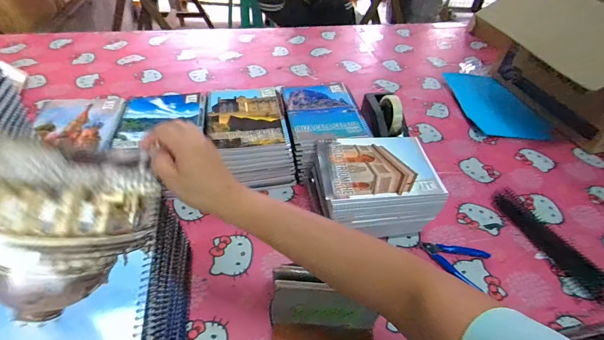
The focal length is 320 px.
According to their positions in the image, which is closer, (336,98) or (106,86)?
(336,98)

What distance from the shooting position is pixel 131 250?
0.295 meters

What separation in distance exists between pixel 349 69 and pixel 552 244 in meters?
0.730

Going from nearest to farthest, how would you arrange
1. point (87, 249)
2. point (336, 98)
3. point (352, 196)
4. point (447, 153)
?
point (87, 249)
point (352, 196)
point (336, 98)
point (447, 153)

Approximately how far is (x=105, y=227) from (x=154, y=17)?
226.0 centimetres

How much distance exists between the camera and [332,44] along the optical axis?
1.191 meters

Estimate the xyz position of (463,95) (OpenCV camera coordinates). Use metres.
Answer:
(0.558, -0.258, 1.106)

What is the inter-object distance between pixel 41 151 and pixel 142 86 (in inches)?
27.72

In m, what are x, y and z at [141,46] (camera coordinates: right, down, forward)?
(-0.556, -0.427, 1.107)

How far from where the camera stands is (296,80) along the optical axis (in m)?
1.015

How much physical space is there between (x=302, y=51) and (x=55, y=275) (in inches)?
41.12

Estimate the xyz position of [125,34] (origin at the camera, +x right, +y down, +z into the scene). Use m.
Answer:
(-0.640, -0.490, 1.164)

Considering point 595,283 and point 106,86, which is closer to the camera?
point 595,283

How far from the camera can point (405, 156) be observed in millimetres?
592

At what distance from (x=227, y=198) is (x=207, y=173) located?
33 mm

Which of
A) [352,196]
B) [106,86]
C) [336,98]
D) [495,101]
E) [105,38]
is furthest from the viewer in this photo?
[105,38]

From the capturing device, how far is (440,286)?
1.020 feet

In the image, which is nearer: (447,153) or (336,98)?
(336,98)

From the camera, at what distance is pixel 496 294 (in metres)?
0.540

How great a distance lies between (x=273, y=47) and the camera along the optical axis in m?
1.160

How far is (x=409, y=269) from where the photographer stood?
31.6 cm

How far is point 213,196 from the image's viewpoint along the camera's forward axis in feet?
1.092

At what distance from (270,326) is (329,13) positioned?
1.686m
